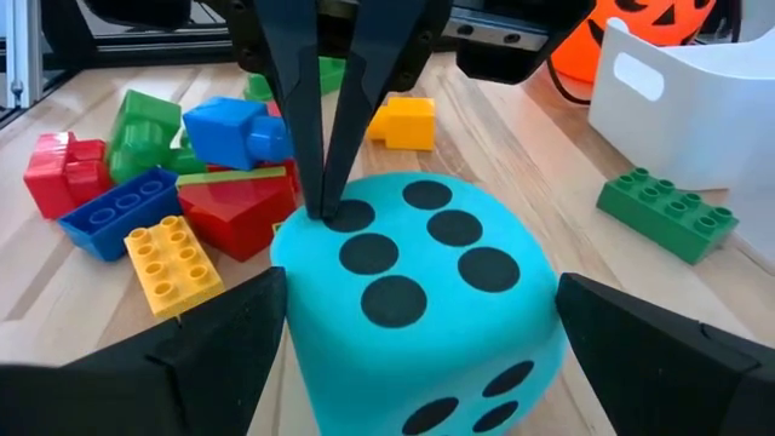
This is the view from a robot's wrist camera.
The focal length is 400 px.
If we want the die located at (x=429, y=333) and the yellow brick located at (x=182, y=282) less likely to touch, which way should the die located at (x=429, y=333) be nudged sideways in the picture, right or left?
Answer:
right
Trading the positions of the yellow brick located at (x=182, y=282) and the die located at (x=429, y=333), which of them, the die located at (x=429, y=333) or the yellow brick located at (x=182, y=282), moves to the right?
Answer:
the yellow brick
